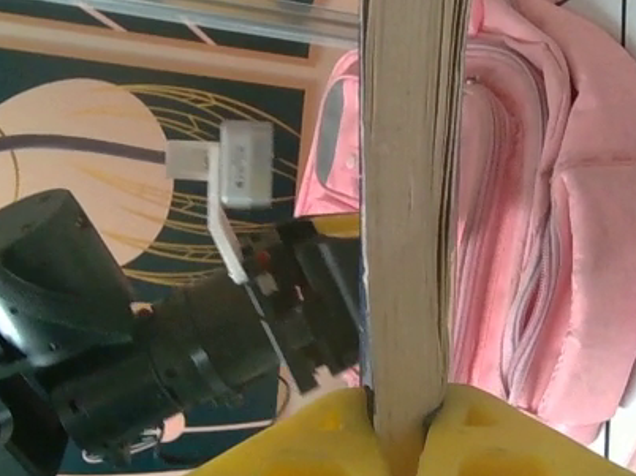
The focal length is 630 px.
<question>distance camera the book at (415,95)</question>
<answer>70 mm</answer>
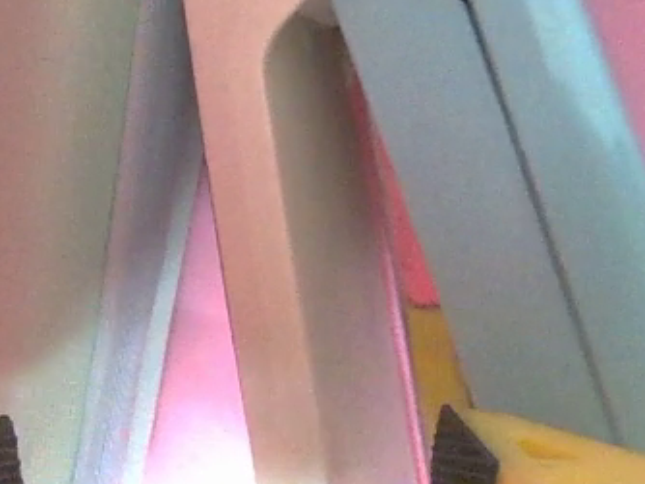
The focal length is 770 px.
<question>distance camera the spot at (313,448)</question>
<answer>113 mm</answer>
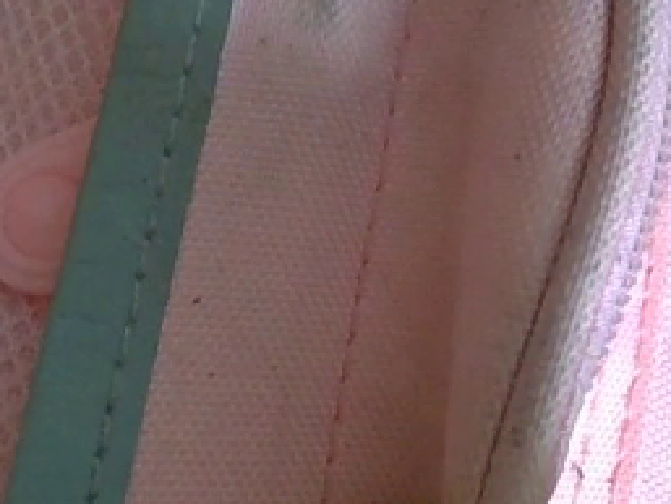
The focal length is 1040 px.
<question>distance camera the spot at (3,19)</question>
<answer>111 mm</answer>
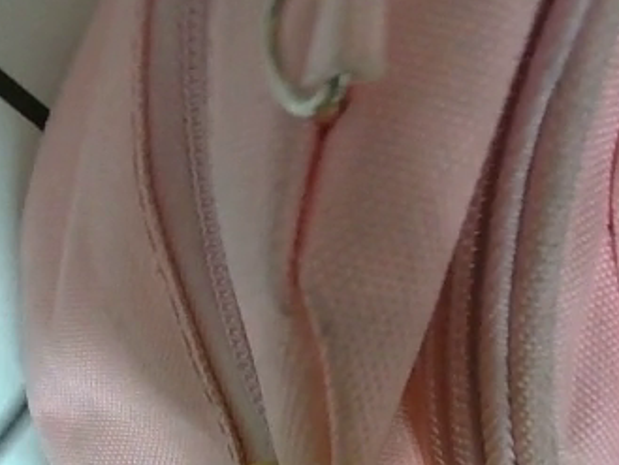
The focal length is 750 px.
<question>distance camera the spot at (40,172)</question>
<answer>132 mm</answer>
